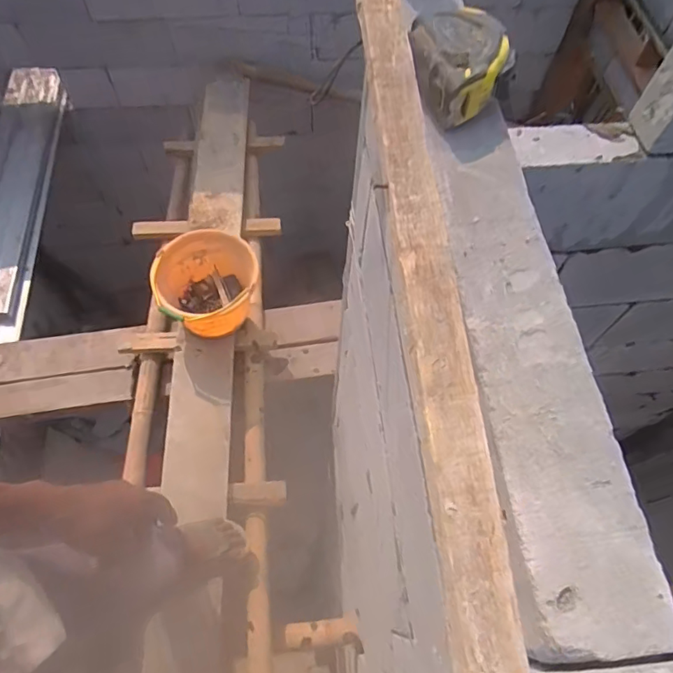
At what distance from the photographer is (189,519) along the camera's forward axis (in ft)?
4.304

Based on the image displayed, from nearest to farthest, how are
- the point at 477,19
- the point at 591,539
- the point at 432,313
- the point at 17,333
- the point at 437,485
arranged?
the point at 437,485 → the point at 432,313 → the point at 591,539 → the point at 477,19 → the point at 17,333

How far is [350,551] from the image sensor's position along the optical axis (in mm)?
1445

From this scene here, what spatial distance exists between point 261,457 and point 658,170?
119.9 centimetres

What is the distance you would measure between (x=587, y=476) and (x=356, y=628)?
1.285m

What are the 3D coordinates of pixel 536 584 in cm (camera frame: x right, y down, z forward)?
(10.7, 13.3, 27.4)

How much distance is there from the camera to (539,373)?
1.084ft

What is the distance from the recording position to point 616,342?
1227 millimetres

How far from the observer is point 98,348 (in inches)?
64.39

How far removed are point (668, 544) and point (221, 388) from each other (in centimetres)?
168.8

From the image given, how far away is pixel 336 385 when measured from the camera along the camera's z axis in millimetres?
1495

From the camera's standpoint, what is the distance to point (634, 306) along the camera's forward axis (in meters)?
1.080

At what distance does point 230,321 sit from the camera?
146.1 cm

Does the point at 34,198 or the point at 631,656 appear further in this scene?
the point at 34,198

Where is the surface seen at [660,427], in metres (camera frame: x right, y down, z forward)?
(1.169, 0.328, 1.854)

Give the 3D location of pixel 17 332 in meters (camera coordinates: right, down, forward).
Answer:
(-1.166, -0.015, 1.868)

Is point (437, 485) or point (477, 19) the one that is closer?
point (437, 485)

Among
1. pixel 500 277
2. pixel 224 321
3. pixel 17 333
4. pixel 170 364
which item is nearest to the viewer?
pixel 500 277

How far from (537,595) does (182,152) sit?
2060 mm

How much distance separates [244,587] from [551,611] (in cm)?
116.6

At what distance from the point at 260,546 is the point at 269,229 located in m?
1.027

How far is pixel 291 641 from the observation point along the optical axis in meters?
1.365

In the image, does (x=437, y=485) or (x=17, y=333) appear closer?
(x=437, y=485)
